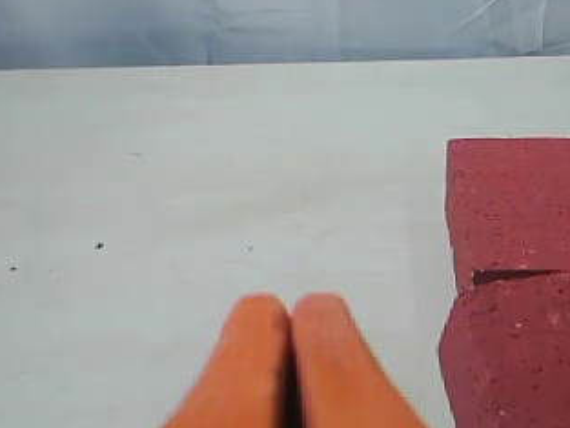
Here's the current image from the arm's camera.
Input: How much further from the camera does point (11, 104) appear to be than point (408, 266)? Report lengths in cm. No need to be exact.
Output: 19 centimetres
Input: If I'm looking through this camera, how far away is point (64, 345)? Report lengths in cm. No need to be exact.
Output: 43 centimetres
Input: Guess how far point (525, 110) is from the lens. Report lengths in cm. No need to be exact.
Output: 61 centimetres
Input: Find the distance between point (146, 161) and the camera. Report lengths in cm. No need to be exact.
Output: 58 centimetres
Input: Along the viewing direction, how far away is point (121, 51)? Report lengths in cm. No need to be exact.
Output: 76 centimetres
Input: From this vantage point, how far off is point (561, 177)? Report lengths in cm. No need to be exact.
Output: 44 centimetres
